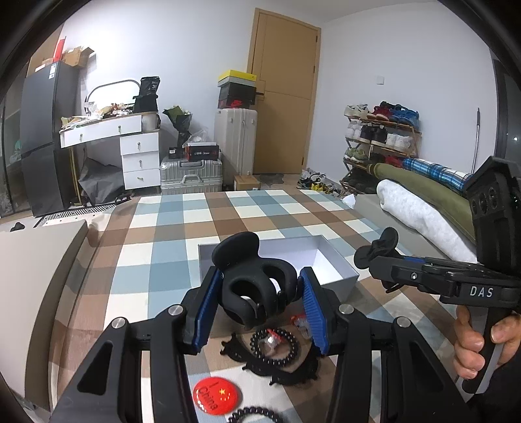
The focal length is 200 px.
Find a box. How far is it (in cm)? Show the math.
Pixel: (245, 182)
Opposite edges: (233, 182), (260, 182)
Span in the image = 260 - 233 = 27 px
True span ≈ 20.4 cm
Depth = focal length · true span / span in the image = 200 · 20.4 / 27 = 151.1 cm
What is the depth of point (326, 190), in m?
1.75
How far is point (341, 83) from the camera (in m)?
1.67
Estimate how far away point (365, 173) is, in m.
1.58
